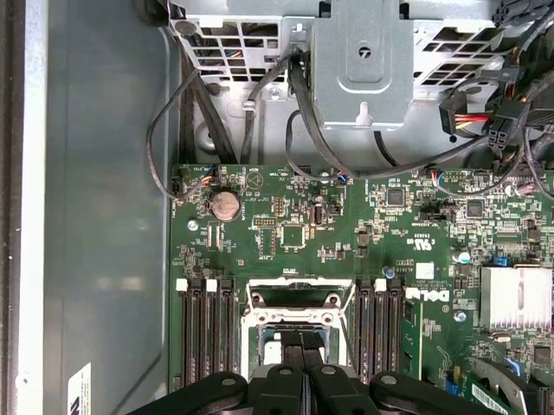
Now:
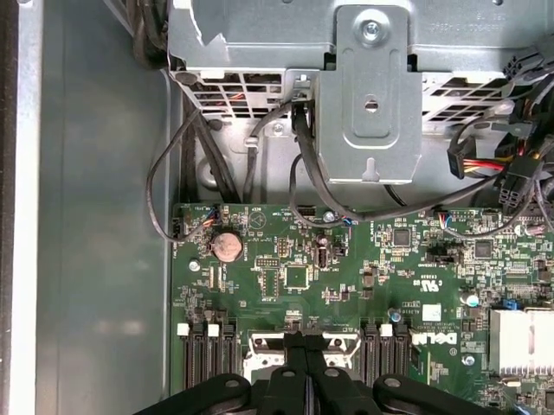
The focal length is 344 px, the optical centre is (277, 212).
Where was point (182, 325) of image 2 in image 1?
[181, 280]
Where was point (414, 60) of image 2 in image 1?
[406, 9]
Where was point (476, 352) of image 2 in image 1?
[468, 309]
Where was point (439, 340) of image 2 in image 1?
[432, 297]
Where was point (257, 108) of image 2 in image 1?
[254, 68]
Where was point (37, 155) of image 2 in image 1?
[45, 64]
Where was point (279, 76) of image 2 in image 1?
[275, 26]
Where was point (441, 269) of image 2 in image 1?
[434, 228]
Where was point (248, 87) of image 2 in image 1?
[245, 41]
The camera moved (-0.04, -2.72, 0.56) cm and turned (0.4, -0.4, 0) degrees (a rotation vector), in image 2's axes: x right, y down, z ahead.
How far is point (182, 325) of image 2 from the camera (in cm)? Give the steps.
Match in image 1: (181, 280)
Lens distortion: small
With the camera's turn undone = (181, 280) rotated by (-0.4, 0.4, 0) degrees = (183, 282)
Shift in y = 282 - 325 = -43 px
Pixels from centre = 282 - 212 = 70 px
Depth = (focal length * move down - pixels from centre * move ahead) / shift = (344 * (-2.72) - 70 * 0.56) / (-43) = (-935.68 - 39.2) / (-43) = -974.88 / (-43) = 22.7 cm
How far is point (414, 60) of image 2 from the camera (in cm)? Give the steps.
Match in image 1: (406, 9)
Lens distortion: small
With the camera's turn undone = (406, 9) rotated by (-0.4, 0.4, 0) degrees = (408, 12)
Shift in y = 12 - 60 = -48 px
Pixels from centre = 12 - 212 = -200 px
Depth = (focal length * move down - pixels from centre * move ahead) / shift = (344 * (-2.72) - (-200) * 0.56) / (-48) = (-935.68 - (-112)) / (-48) = -823.68 / (-48) = 17.2 cm
